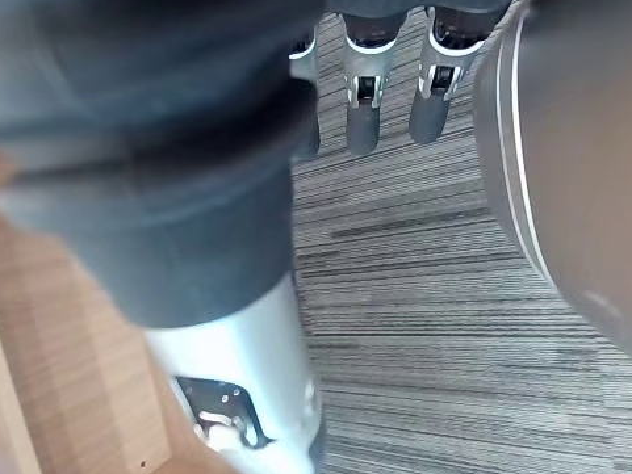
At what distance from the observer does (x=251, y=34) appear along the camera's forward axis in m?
0.04

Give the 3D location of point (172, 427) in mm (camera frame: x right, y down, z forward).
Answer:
(-348, 461, 966)

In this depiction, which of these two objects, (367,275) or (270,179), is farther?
(367,275)

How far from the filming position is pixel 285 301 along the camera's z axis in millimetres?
55

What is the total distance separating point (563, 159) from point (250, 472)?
9.1 cm

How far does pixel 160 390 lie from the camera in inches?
38.13

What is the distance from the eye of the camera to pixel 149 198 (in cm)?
4.0

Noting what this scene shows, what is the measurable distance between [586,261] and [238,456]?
84mm

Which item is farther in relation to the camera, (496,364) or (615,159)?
(496,364)

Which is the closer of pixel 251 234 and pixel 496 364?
pixel 251 234

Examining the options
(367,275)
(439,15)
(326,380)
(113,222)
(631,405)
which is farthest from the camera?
(326,380)

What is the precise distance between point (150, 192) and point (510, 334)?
64.4cm

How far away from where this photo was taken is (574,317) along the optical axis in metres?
0.54

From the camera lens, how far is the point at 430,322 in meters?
0.65

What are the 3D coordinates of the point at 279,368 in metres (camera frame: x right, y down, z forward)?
(-0.005, 0.018, 0.055)

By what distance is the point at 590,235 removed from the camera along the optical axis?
0.09 m

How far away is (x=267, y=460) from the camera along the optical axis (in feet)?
0.20

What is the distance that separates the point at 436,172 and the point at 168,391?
791mm

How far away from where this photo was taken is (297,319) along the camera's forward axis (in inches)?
2.36

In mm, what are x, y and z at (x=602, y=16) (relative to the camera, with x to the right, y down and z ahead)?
(56, -43, 78)

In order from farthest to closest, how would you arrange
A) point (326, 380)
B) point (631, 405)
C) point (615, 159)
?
point (326, 380), point (631, 405), point (615, 159)

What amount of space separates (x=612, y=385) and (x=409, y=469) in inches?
14.75

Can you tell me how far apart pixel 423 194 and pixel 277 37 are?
23.63 inches
